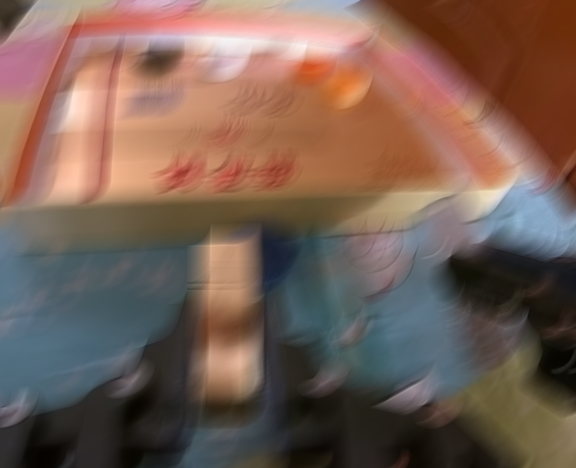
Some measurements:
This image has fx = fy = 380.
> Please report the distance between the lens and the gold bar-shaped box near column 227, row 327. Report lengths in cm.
Roughly 11.3 cm.
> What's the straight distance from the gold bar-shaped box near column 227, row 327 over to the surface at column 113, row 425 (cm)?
I get 5.4 cm.
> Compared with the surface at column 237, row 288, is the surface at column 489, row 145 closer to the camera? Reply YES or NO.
NO.
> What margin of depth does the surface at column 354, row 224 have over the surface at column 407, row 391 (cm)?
It's 6.1 cm deeper.
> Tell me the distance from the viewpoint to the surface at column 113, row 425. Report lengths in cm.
I'd estimate 6.3 cm.
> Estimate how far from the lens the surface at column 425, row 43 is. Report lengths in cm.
Looks like 77.8 cm.
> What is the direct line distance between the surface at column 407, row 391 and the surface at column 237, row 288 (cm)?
About 9.0 cm.
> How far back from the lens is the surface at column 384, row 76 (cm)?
Around 34.7 cm.
